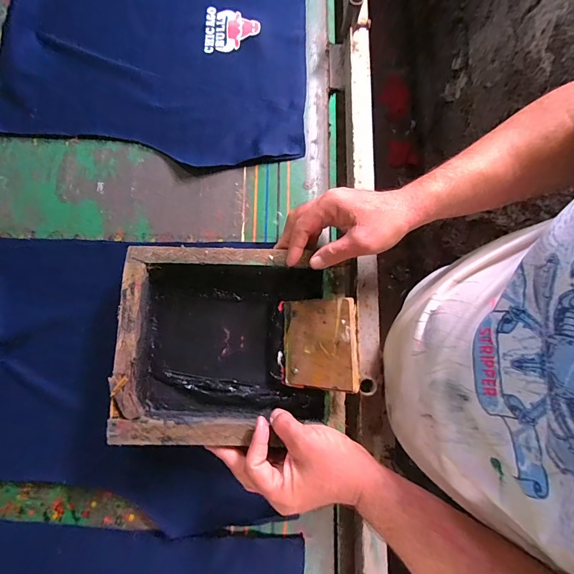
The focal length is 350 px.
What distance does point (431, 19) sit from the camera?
1.373m

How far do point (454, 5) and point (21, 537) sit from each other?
1.710 metres

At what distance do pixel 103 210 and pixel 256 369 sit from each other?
12.39 inches

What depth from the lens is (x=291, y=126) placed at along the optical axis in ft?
1.668

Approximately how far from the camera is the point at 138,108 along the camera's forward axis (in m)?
0.505

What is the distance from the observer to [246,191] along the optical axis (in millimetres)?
501

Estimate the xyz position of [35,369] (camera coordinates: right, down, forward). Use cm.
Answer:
(-33.0, 10.7, 44.9)

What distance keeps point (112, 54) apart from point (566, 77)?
34.18 inches

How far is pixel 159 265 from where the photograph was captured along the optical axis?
1.413ft

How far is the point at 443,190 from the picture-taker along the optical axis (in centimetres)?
38.0

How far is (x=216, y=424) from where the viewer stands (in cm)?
40.5

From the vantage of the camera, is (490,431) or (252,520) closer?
(490,431)

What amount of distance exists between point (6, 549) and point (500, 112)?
4.253 ft

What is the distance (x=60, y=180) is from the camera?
1.622 ft

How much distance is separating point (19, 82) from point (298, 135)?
0.444m

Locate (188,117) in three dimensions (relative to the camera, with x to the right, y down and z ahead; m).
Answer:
(-0.147, -0.252, 0.504)

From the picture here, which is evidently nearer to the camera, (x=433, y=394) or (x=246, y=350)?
(x=433, y=394)

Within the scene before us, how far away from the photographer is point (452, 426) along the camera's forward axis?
1.116 ft

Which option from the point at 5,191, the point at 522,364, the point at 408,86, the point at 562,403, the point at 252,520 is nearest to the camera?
the point at 562,403

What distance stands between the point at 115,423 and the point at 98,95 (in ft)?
1.539

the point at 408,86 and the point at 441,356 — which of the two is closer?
the point at 441,356

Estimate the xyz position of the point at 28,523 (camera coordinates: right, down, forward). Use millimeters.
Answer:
(-320, 291, 433)

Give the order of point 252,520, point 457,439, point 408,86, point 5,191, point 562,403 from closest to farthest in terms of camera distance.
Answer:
point 562,403, point 457,439, point 252,520, point 5,191, point 408,86
